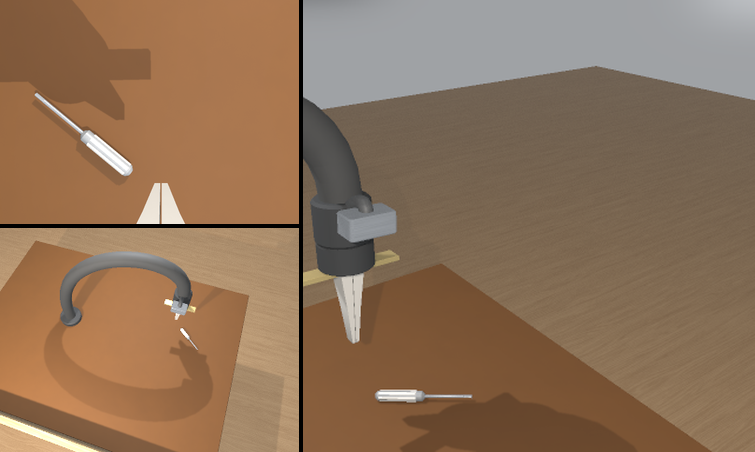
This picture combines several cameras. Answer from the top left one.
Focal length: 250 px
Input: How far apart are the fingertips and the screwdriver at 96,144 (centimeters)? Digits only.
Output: 10.6
